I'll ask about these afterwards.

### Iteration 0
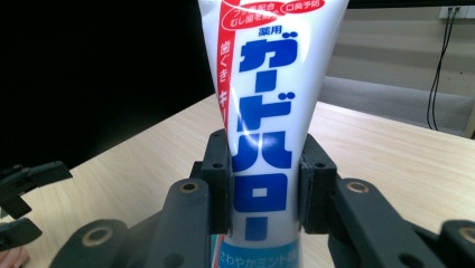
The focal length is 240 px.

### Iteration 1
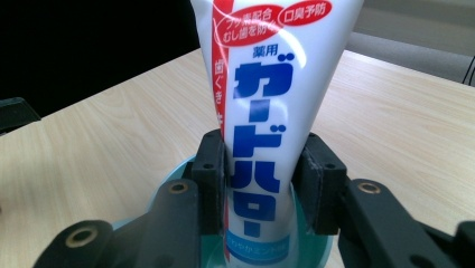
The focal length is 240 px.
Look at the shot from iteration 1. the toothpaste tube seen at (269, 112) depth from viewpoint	8 cm.
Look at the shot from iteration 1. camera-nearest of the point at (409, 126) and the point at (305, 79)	The point at (305, 79).
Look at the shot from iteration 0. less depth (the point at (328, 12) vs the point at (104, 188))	The point at (328, 12).
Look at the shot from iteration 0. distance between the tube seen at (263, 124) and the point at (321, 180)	3 cm.
